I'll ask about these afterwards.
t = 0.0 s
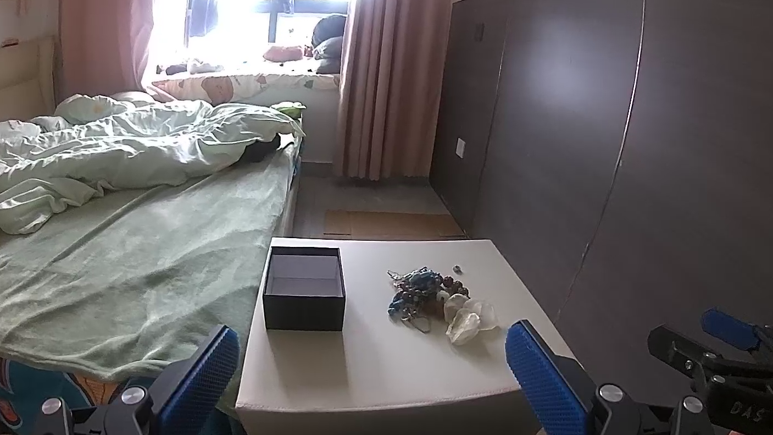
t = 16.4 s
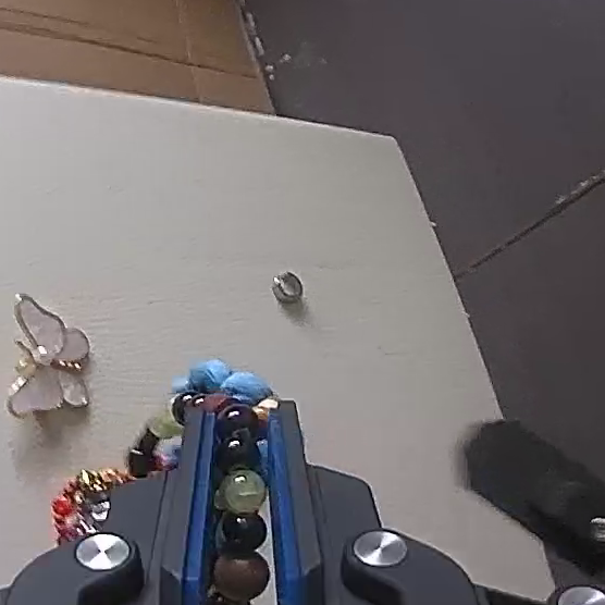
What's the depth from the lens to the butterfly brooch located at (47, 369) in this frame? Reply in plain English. That's 8.5 inches.
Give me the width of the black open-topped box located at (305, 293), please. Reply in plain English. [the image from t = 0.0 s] The black open-topped box located at (305, 293): about 4.2 inches.
